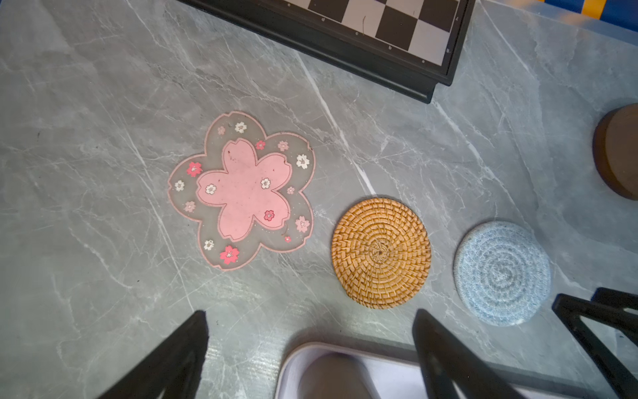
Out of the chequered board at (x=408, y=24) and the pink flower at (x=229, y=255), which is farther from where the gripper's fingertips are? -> The chequered board
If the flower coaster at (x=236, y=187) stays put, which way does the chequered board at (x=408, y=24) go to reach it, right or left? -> Left
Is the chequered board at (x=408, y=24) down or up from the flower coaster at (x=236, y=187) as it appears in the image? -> Up
